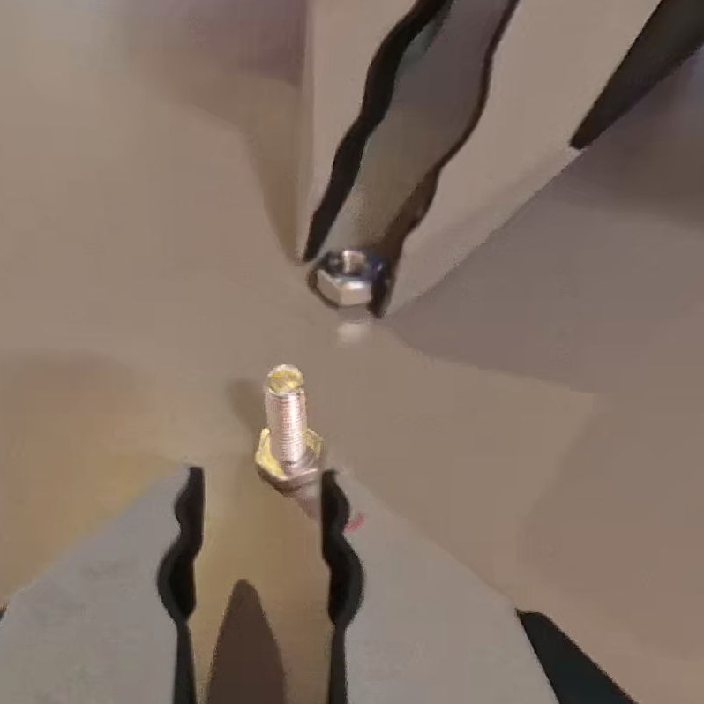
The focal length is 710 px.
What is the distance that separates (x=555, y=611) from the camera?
6.72 inches

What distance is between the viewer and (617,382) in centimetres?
21.2

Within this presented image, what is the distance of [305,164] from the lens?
208mm

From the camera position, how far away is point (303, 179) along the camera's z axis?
0.209m

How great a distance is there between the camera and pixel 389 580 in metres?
0.097

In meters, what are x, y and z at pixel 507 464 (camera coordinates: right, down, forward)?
(0.041, 0.033, 0.195)

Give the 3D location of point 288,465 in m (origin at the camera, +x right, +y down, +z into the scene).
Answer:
(-0.017, 0.031, 0.181)

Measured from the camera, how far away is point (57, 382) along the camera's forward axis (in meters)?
0.202

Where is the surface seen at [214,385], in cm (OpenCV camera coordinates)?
(-4.0, 1.2, 20.4)

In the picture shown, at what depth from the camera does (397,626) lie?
87 mm

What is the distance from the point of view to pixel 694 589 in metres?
0.176

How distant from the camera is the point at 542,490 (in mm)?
190
